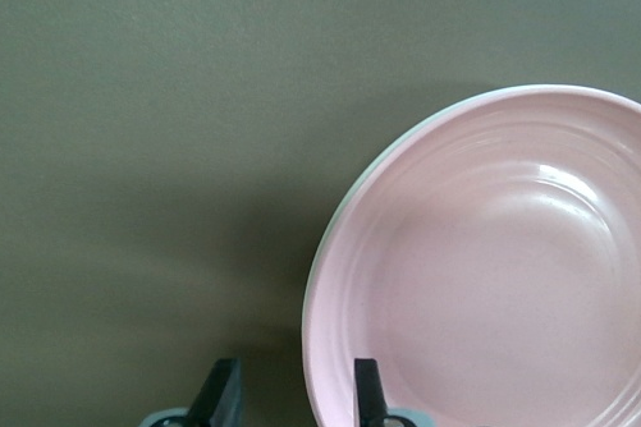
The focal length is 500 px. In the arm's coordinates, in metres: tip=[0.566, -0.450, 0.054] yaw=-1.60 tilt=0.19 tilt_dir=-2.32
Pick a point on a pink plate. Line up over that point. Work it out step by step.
Pink plate: pixel (527, 285)
Where the gripper would land: (284, 308)
Error right in the image ≈ 0.114 m
Error up in the image ≈ 0.004 m
Image right, in the arm's axes = (cos(yaw), sin(yaw)) = (cos(-1.60), sin(-1.60)) = (-0.029, -1.000)
Image up, in the arm's axes = (-sin(yaw), cos(yaw)) = (1.000, -0.029)
Move = error right × image right + error up × image up = 0.114 × (-0.029, -1.000) + 0.004 × (1.000, -0.029) = (0.001, -0.114) m
Goal = tip + move = (0.566, -0.450) + (0.001, -0.114) = (0.567, -0.564) m
Length of the move = √(0.001² + (-0.114)²) = 0.114 m
Lined up already (within 0.02 m)? 0.114 ≥ 0.02, so no
